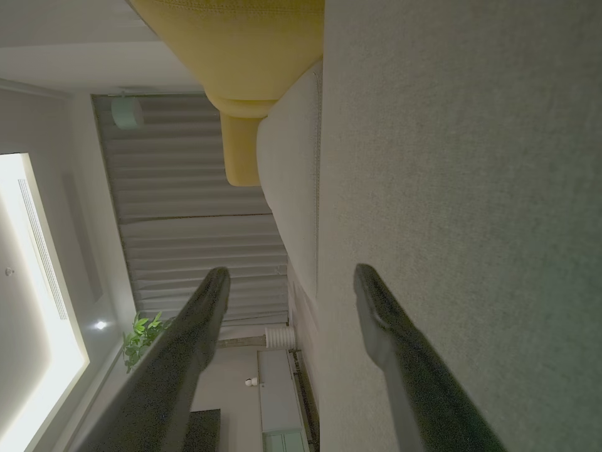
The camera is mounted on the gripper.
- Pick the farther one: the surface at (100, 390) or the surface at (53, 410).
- The surface at (100, 390), it's more distant.
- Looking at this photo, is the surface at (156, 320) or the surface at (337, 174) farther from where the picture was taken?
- That's the surface at (156, 320).
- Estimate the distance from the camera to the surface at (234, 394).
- It's 3.13 m away.
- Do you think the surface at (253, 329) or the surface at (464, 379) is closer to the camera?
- I'd say the surface at (464, 379).
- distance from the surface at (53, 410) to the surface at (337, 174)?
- Somewhere around 3.68 m.
